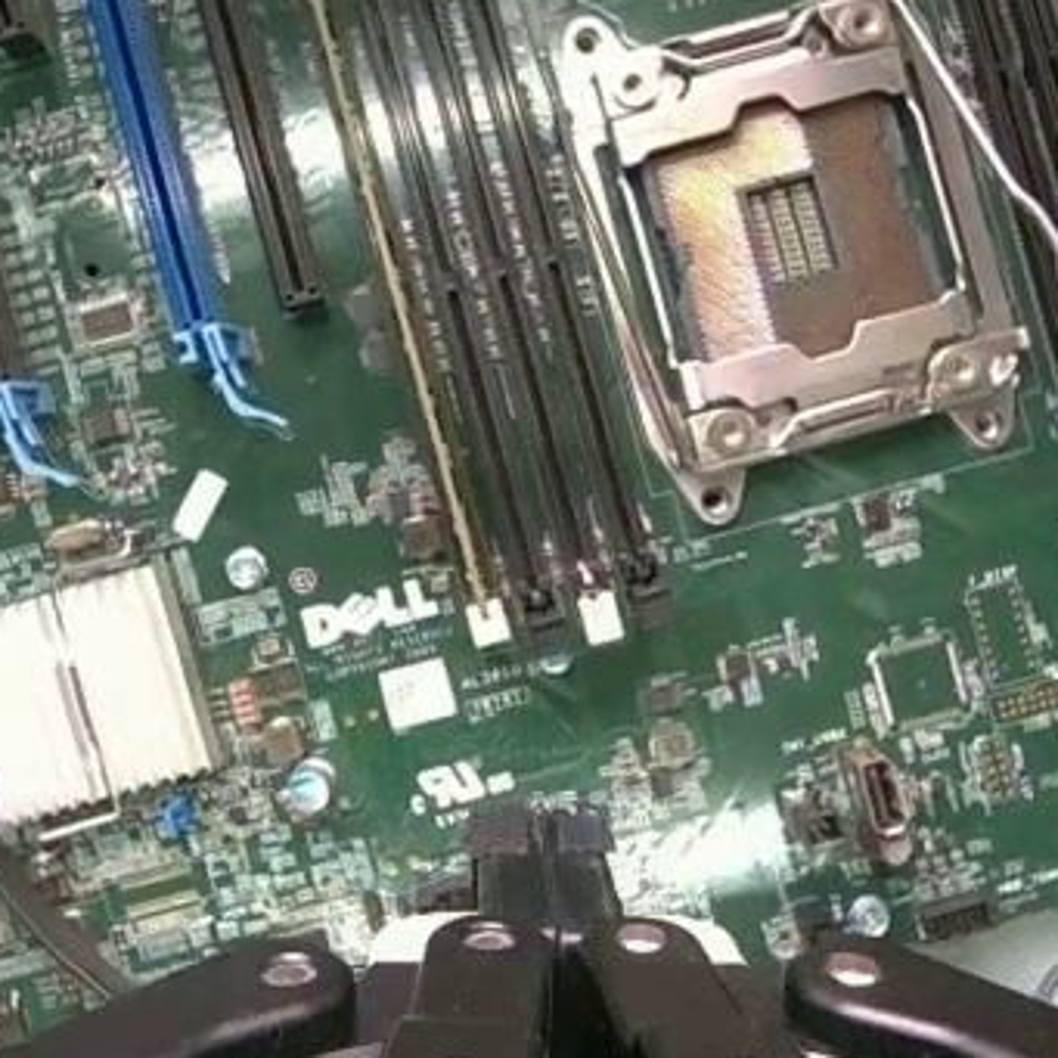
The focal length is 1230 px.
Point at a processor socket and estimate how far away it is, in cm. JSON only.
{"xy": [792, 237], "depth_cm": 23.9}
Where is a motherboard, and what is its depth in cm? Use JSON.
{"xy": [563, 243], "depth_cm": 23.7}
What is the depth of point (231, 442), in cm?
24.2
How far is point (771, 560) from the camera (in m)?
0.241
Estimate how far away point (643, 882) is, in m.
0.241
